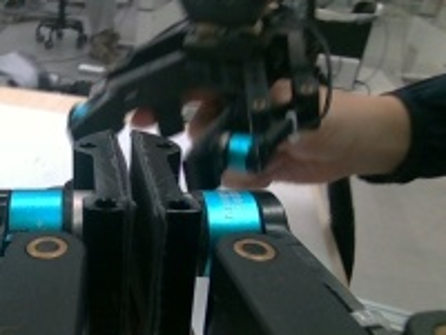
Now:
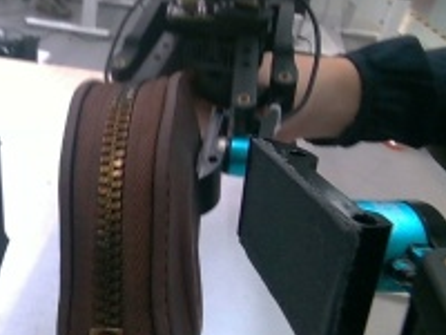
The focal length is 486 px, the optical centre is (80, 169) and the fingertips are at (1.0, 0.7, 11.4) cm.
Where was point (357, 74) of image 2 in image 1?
[406, 112]
